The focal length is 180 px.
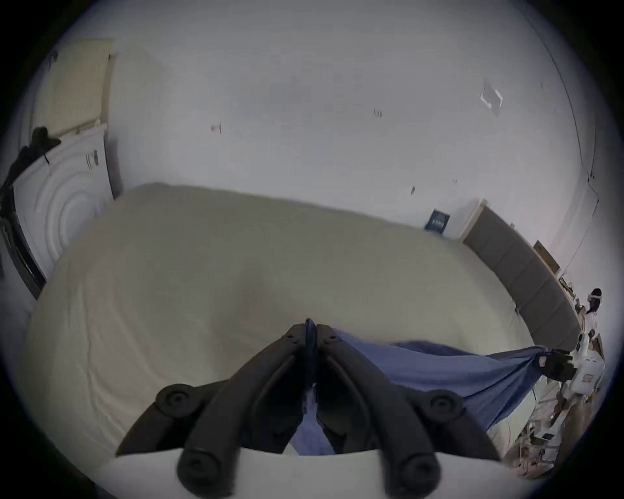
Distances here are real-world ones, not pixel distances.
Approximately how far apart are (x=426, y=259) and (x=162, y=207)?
1.078 metres

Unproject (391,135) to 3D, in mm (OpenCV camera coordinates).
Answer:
(353, -511, 667)

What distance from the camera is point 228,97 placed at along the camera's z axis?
1.658 ft

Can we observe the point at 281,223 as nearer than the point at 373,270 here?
No

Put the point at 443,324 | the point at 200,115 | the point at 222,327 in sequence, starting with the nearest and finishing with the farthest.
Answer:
1. the point at 222,327
2. the point at 443,324
3. the point at 200,115

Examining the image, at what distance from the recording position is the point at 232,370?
0.246m

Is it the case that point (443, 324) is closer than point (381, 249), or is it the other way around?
point (443, 324)

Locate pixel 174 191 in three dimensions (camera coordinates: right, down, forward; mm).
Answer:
(-610, -261, 640)

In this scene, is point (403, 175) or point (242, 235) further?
point (403, 175)

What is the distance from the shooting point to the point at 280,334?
0.324 meters

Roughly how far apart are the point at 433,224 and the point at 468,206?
330 mm

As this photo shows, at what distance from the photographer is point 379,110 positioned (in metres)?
0.592

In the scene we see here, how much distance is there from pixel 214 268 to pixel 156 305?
0.544 feet

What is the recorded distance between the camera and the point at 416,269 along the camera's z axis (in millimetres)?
609

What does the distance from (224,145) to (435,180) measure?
105.7 cm

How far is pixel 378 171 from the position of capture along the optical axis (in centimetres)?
77.9

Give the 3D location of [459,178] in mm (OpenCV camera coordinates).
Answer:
(871, -423, 810)

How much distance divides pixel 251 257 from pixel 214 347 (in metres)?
0.250

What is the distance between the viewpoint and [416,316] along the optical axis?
0.435 m

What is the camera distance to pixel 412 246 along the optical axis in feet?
2.443

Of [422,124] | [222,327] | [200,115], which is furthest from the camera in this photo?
[422,124]

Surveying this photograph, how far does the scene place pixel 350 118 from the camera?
61.8 centimetres

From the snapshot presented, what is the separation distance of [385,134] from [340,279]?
2.176ft
